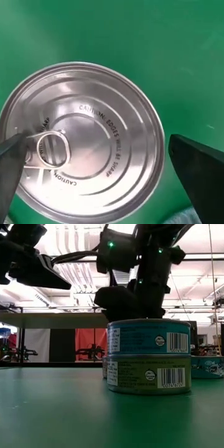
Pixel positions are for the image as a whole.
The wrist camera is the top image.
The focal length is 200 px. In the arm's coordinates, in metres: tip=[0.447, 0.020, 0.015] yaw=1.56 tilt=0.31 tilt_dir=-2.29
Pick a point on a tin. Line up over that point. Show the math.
Tin: at (81, 142)
Where the gripper would land: (104, 143)
Error right in the picture ≈ -0.013 m
Error up in the picture ≈ 0.000 m
Picture right, in the arm's axes = (cos(yaw), sin(yaw)) = (cos(1.56), sin(1.56)) = (0.011, 1.000)
Picture up, in the arm's axes = (-sin(yaw), cos(yaw)) = (-1.000, 0.011)
Move = error right × picture right + error up × picture up = -0.013 × (0.011, 1.000) + 0.000 × (-1.000, 0.011) = (0.000, -0.013) m
Target = tip + move = (0.447, 0.020) + (0.000, -0.013) = (0.447, 0.007) m
Length of the move = √(0.000² + (-0.013)²) = 0.013 m
Already lined up (within 0.02 m)? 0.013 < 0.02, so yes
